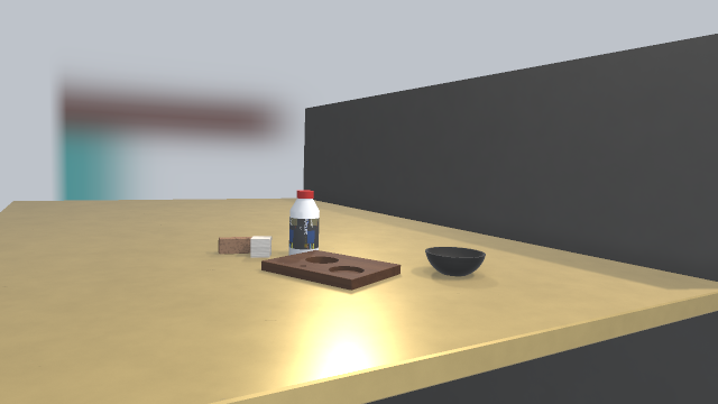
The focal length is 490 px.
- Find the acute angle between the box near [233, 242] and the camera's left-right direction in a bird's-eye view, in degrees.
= 22
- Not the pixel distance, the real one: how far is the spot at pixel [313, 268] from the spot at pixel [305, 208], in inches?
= 6.6
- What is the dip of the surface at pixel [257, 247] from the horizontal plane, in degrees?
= 90
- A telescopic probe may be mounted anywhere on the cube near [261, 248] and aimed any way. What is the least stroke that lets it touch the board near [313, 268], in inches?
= 2.3
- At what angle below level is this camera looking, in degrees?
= 5
